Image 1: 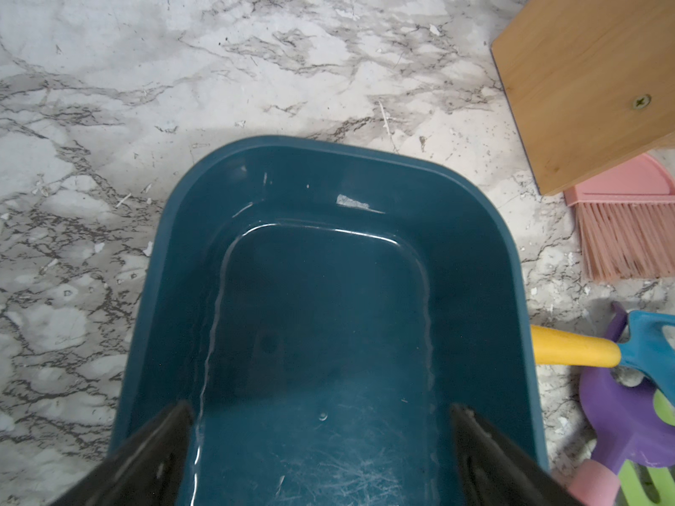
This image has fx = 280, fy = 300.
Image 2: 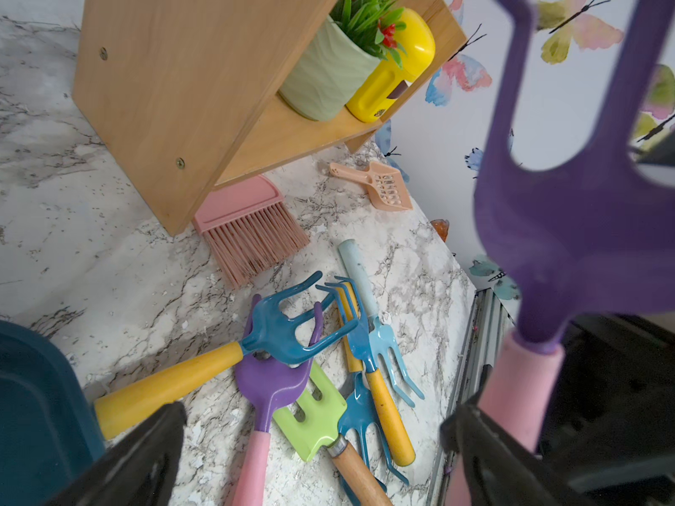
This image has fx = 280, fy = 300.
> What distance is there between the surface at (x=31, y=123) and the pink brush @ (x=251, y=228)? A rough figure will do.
20 centimetres
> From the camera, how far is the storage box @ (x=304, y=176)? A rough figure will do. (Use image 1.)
15 centimetres
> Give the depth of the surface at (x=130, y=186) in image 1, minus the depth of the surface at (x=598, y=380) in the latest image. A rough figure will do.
5 centimetres
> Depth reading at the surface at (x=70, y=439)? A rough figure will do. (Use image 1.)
13 centimetres
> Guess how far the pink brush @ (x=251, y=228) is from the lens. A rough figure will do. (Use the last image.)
32 centimetres
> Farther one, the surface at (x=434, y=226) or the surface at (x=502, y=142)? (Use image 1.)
the surface at (x=502, y=142)
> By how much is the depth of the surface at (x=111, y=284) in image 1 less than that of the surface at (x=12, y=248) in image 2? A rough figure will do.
3 centimetres
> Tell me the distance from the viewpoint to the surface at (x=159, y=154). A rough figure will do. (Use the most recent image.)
22 centimetres
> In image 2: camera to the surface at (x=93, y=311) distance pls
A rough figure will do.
20 centimetres
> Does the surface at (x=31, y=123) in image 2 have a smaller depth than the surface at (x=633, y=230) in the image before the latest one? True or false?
true
